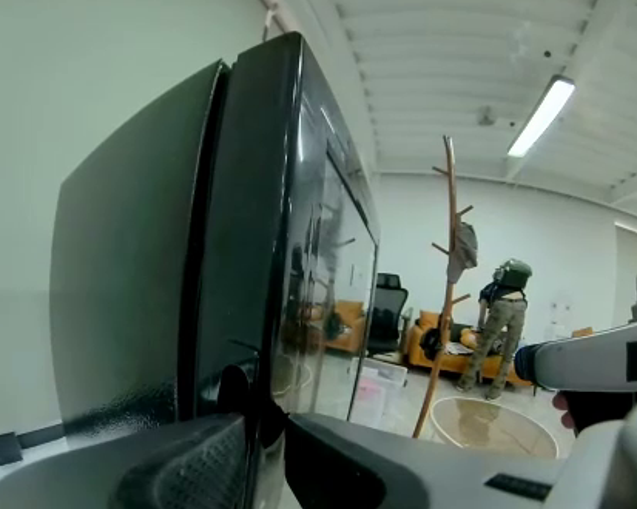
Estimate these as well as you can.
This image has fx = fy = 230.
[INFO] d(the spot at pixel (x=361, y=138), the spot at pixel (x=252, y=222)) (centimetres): 308.8
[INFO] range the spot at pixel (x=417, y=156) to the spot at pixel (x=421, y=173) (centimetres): 25.7
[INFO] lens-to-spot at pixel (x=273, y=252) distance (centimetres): 9.6
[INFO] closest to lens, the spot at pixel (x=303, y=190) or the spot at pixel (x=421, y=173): spot at pixel (x=303, y=190)
